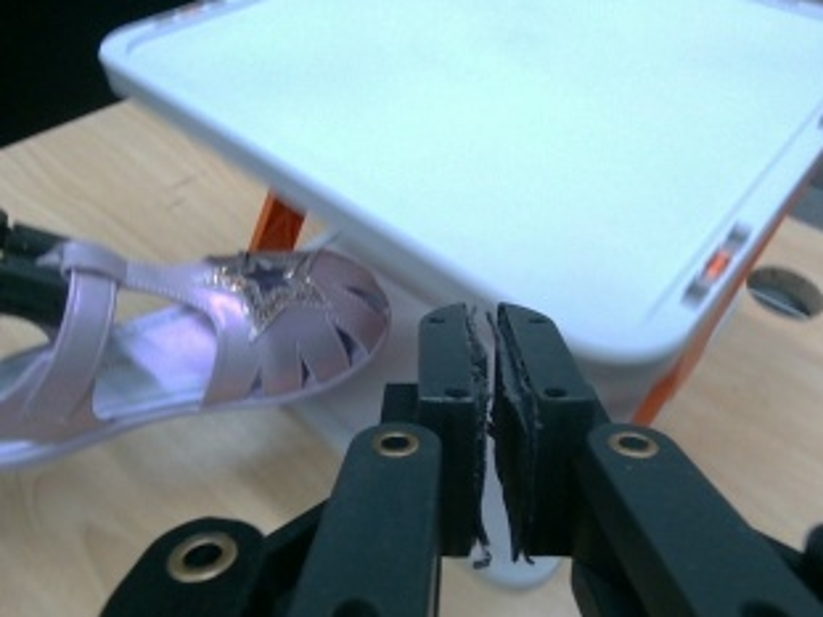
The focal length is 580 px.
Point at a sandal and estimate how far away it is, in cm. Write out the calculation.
Position in the image: (271, 327)
Opposite edges: (119, 254), (158, 419)
Span in the image = sqrt((158 - 119)**2 + (419 - 254)**2) = 170 px
Actual span ~ 6.7 cm
Depth = focal length * actual span / span in the image = 580 * 6.7 / 170 = 22.9 cm
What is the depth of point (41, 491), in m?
0.278
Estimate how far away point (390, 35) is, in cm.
23.8
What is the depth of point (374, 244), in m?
0.158
